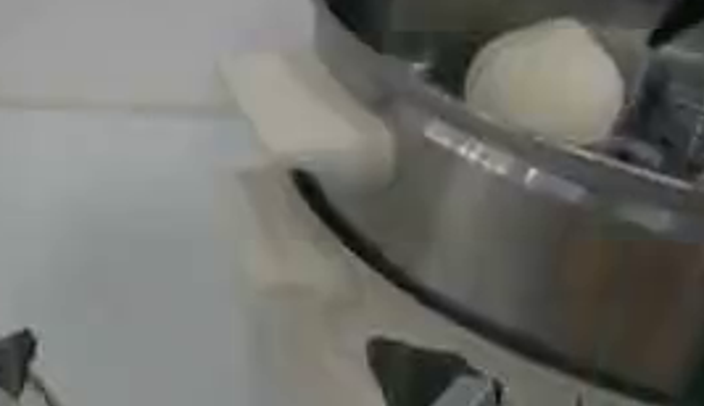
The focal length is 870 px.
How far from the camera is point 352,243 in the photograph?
331 mm

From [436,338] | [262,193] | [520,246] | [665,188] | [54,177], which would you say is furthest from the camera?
[54,177]

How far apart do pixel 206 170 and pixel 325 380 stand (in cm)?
30.1

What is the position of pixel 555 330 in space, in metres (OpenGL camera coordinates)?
(0.061, -0.039, -0.294)

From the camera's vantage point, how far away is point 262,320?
526 millimetres

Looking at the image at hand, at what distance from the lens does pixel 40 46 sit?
26.22 inches

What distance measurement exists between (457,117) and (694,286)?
0.08 m

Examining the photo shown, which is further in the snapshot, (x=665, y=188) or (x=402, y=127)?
(x=402, y=127)

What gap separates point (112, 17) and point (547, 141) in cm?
48.6

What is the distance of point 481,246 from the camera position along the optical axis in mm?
292

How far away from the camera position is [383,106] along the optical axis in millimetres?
304

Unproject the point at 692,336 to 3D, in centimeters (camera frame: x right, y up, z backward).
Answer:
(9.5, -3.8, -28.0)

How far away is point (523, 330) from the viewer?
29.9 centimetres

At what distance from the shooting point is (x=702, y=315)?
27.7 centimetres

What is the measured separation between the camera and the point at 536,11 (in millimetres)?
499

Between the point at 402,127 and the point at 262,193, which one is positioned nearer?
the point at 402,127

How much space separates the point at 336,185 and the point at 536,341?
8.7 centimetres

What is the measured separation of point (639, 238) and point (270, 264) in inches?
5.47

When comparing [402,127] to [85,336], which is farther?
[85,336]

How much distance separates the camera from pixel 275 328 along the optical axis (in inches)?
17.28

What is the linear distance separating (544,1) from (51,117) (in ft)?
1.29

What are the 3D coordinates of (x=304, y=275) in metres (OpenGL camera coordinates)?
(-0.019, -0.028, -0.344)

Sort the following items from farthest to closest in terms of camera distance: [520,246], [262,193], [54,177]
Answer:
1. [54,177]
2. [262,193]
3. [520,246]
